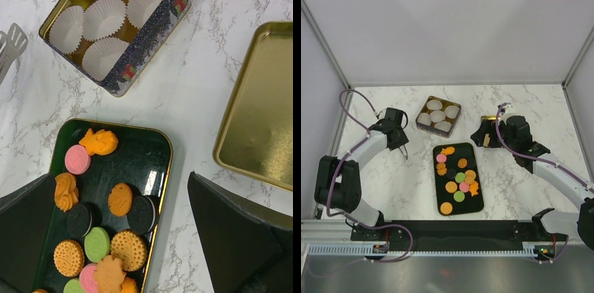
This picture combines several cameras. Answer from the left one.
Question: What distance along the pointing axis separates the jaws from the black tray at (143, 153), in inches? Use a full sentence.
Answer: In the gripper's forward direction, the gap from the tips to the black tray at (143, 153) measures 4.7in.

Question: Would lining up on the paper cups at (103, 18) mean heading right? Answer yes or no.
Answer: no

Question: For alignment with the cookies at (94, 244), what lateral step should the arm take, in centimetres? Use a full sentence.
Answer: For the fingers to line up with the cookies at (94, 244), the hand should shift 3.6cm to the left.

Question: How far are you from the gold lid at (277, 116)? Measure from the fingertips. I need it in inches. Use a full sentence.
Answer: The separation between the fingertips and the gold lid at (277, 116) measures 8.1in.

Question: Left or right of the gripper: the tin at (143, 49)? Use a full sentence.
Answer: From the hand's current position, the tin at (143, 49) is to the right.

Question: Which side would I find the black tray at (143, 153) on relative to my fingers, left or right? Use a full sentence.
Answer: Relative to the gripper, the black tray at (143, 153) is on the right.

